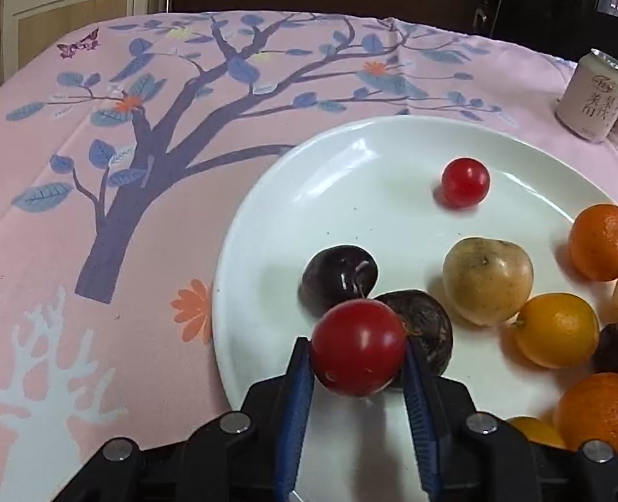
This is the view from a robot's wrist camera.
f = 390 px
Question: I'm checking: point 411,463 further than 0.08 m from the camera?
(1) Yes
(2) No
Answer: 1

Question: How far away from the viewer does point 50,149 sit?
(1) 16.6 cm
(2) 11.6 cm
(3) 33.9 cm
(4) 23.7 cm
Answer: 4

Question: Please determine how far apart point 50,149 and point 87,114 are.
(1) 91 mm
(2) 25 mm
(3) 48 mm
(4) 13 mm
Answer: 3

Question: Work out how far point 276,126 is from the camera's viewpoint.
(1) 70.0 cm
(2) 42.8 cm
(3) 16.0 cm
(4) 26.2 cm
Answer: 4

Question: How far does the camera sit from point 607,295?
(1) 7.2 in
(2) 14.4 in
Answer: 1

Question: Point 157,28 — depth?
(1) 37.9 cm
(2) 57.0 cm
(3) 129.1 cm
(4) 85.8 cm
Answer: 1

